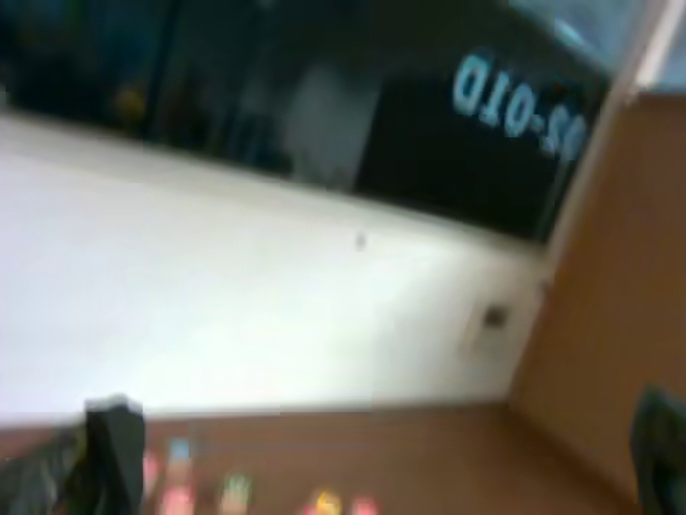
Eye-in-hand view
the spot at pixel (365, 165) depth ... 30.0 in.
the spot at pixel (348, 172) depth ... 29.7 in.
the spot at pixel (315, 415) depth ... 33.6 in.
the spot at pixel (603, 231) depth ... 40.1 in.
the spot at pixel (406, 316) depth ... 36.1 in.
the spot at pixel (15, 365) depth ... 24.2 in.
